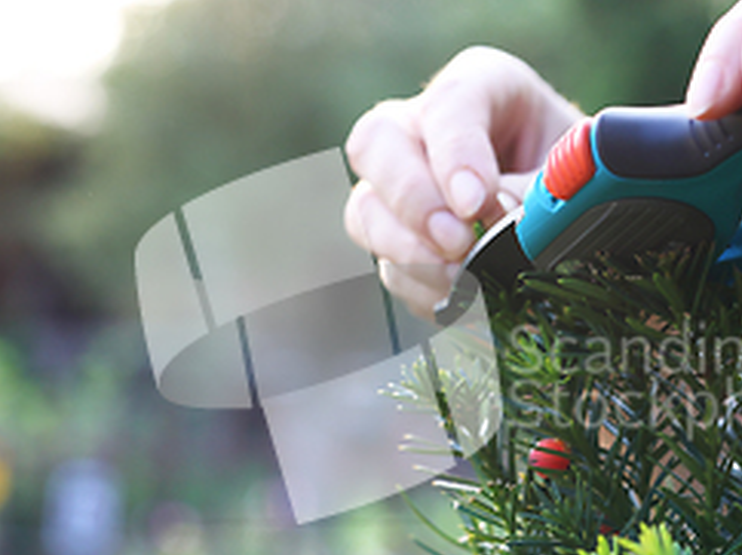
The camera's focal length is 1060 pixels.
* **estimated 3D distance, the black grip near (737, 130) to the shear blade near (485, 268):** 8.5 centimeters
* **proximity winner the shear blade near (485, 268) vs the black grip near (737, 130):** The black grip
